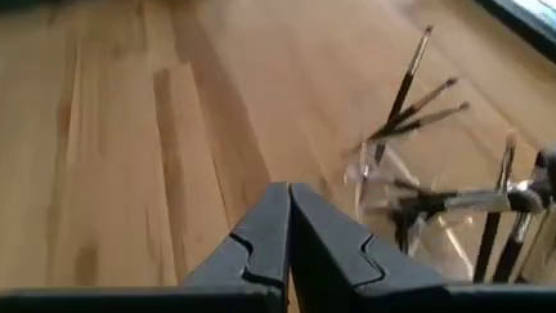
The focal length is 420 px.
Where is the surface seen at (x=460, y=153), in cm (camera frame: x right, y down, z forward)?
(15.6, -0.3, 36.9)

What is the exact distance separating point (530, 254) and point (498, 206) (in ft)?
0.084

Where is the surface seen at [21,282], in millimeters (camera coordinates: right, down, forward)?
(-190, 93, 303)

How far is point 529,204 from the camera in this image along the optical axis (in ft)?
0.669

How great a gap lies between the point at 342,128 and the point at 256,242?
0.330 meters

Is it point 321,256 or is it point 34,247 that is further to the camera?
point 34,247

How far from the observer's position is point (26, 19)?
553 millimetres

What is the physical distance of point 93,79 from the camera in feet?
1.499

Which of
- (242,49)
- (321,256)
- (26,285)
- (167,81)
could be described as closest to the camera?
(321,256)

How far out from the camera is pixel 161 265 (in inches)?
12.20

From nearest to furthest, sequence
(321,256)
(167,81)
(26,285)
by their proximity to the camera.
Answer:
(321,256)
(26,285)
(167,81)

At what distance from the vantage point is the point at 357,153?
0.373m

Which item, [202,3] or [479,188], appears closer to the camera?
[479,188]

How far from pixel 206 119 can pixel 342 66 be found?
161mm

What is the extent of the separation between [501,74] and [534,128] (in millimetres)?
78

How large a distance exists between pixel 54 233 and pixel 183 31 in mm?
293

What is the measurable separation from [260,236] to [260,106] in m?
0.349

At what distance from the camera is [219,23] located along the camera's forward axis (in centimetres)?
52.1

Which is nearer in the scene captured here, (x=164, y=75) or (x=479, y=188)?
(x=479, y=188)

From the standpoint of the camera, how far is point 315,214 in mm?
87

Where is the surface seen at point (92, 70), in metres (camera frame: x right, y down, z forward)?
(-0.216, -0.100, 0.468)

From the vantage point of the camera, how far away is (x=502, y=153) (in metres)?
0.367

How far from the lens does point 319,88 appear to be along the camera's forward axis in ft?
1.419
